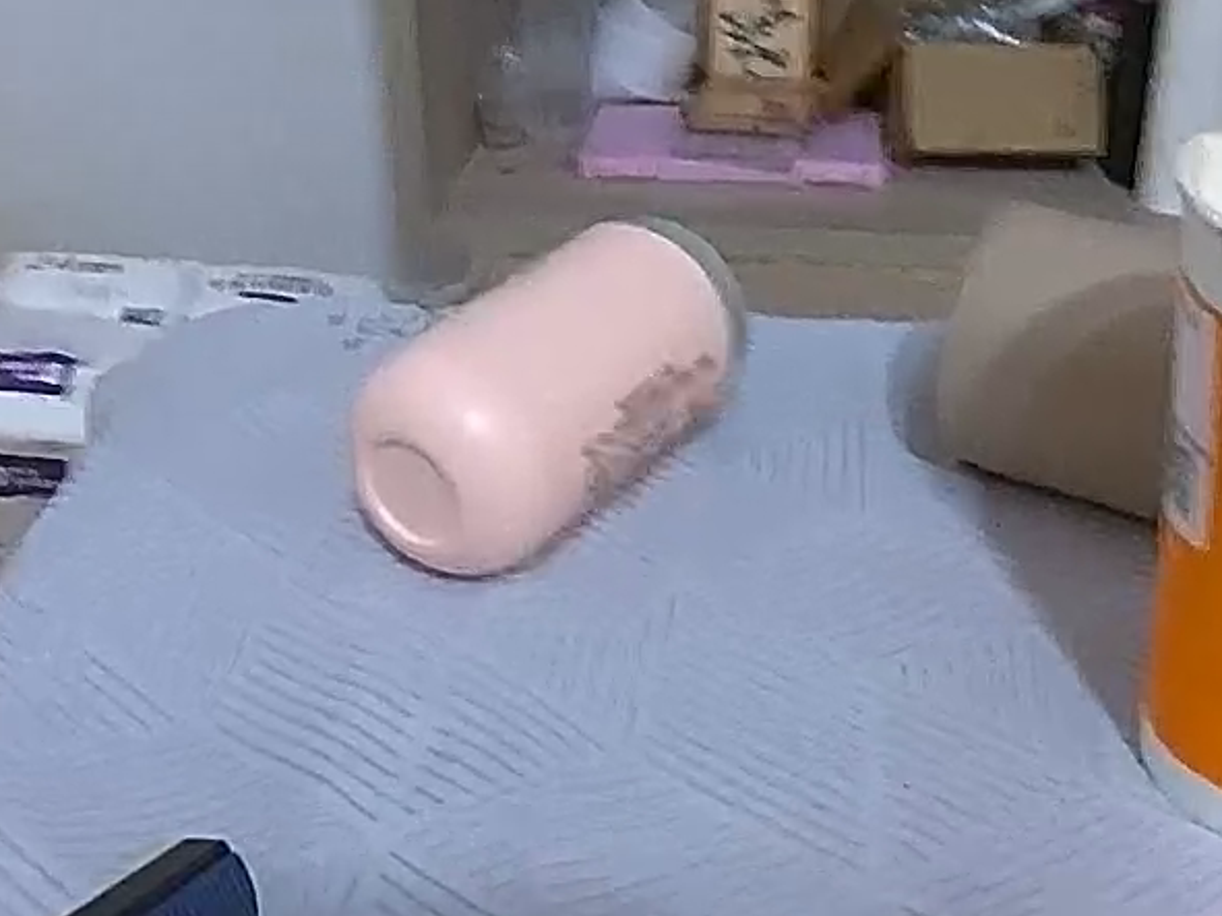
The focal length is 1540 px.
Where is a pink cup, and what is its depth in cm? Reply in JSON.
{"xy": [540, 431], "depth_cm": 37.1}
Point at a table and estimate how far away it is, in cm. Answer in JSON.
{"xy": [633, 792], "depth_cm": 32.5}
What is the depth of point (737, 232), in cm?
82.1
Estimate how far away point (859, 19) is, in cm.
98.4
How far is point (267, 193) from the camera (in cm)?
119.2
